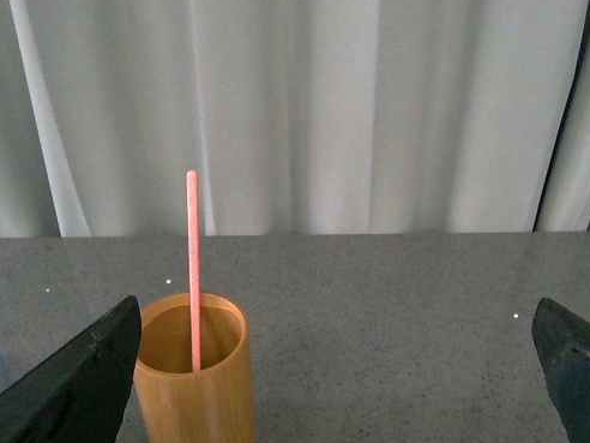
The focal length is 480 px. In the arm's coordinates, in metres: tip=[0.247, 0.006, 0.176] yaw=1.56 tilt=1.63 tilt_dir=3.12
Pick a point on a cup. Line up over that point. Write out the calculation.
Cup: pixel (198, 413)
Going straight down, the gripper lands: below the picture
Error right in the picture ≈ -0.069 m
Error up in the picture ≈ 0.128 m
Picture right, in the arm's axes = (cos(yaw), sin(yaw)) = (cos(1.56), sin(1.56)) = (0.011, 1.000)
Picture up, in the arm's axes = (-sin(yaw), cos(yaw)) = (-1.000, 0.011)
Move = error right · picture right + error up · picture up = -0.069 · (0.011, 1.000) + 0.128 · (-1.000, 0.011) = (-0.129, -0.068) m
Target = tip + move = (0.247, 0.006) + (-0.129, -0.068) = (0.118, -0.062) m
Distance to move = √((-0.129)² + (-0.068)²) = 0.146 m
Lined up before moving (within 0.02 m)? 0.146 ≥ 0.02, so no
